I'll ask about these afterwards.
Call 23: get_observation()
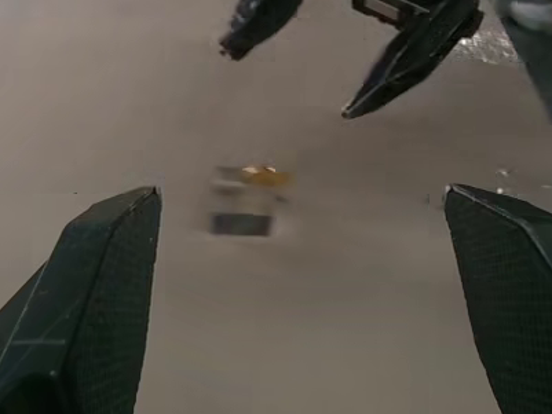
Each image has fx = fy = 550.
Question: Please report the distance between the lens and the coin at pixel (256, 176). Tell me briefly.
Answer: 25.1 cm from the camera.

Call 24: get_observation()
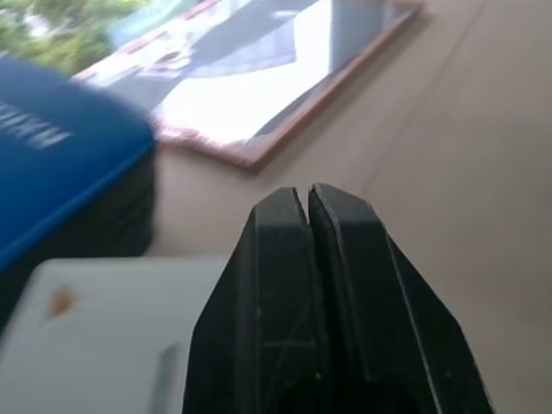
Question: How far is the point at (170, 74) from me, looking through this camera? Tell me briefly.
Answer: Maybe 53.4 cm.

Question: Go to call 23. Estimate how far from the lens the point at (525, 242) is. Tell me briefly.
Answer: Somewhere near 7.5 cm.

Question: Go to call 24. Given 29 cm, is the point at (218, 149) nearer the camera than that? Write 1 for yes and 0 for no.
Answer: 0

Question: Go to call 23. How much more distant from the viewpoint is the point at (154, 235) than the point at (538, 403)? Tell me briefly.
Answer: by 2.7 cm

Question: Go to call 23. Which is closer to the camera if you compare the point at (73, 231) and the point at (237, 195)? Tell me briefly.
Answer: The point at (73, 231) is nearer the lens.

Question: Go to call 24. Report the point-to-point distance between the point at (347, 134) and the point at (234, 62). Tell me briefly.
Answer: Best guess: 16.1 cm.

